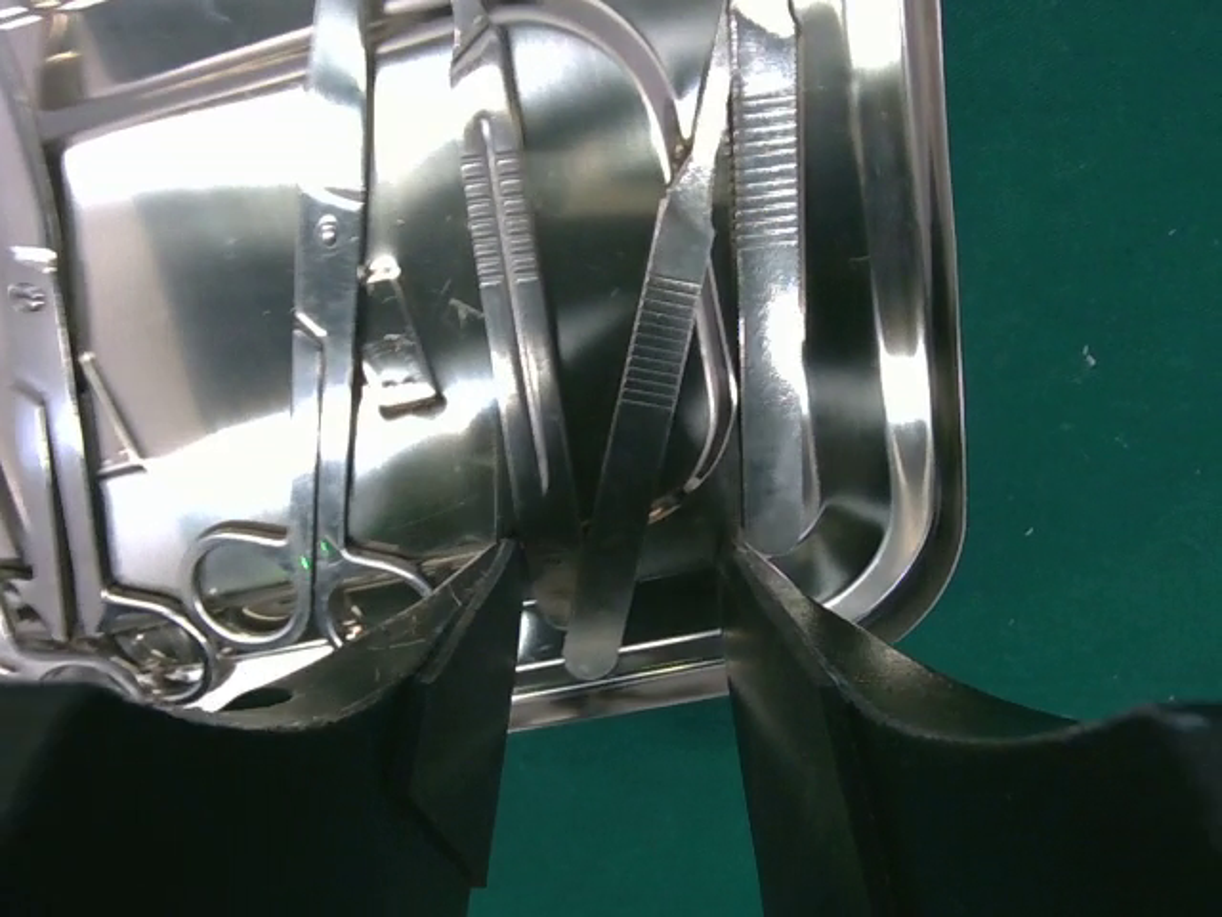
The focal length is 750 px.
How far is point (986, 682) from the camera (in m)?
0.161
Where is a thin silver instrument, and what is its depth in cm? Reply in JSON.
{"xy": [642, 421], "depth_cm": 13.6}
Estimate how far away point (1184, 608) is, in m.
0.152
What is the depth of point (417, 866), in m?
0.077
